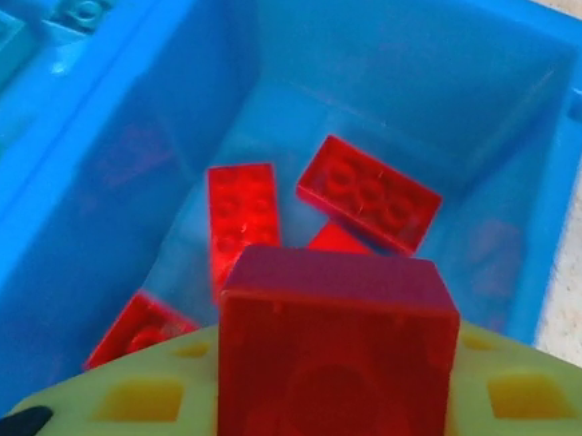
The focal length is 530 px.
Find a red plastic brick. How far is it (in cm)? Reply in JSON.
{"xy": [335, 357], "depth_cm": 6.5}
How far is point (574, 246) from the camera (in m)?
0.28
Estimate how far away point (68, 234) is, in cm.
16.6
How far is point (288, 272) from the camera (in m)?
0.07
